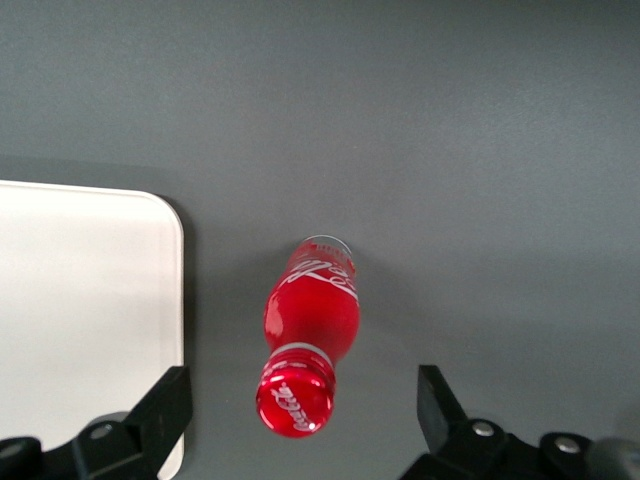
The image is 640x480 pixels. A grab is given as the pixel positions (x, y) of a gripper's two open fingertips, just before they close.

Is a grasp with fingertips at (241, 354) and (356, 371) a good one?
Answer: Yes

